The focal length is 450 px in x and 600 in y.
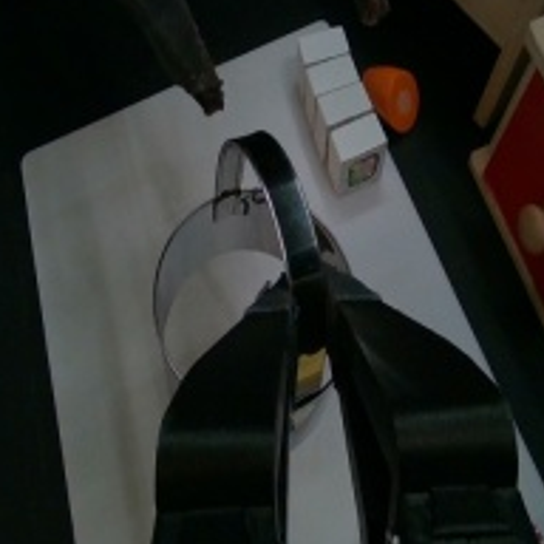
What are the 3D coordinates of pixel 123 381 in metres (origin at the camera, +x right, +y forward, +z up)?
(-0.096, 0.294, -0.053)

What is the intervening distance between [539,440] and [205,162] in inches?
10.43

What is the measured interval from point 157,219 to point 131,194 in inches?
1.07

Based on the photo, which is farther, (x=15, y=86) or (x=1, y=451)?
(x=15, y=86)

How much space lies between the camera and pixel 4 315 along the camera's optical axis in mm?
308

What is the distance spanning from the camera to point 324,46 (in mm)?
323

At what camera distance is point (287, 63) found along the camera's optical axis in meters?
0.362

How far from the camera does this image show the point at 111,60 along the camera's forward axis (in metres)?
0.370

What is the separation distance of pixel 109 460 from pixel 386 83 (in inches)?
10.73

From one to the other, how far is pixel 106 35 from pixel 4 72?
0.088 metres

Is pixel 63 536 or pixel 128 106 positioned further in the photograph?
pixel 128 106

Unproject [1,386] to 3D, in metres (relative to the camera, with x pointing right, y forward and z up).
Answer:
(-0.175, 0.294, -0.055)

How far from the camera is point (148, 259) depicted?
0.318 meters

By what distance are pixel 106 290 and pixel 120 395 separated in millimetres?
57

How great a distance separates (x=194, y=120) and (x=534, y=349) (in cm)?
27.3

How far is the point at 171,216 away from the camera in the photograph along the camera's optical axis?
1.070 ft

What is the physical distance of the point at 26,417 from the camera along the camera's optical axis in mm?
288

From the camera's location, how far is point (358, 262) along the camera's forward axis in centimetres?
30.8

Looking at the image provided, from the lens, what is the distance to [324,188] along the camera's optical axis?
32.6cm

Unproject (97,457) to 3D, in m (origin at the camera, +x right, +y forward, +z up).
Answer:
(-0.107, 0.281, -0.085)
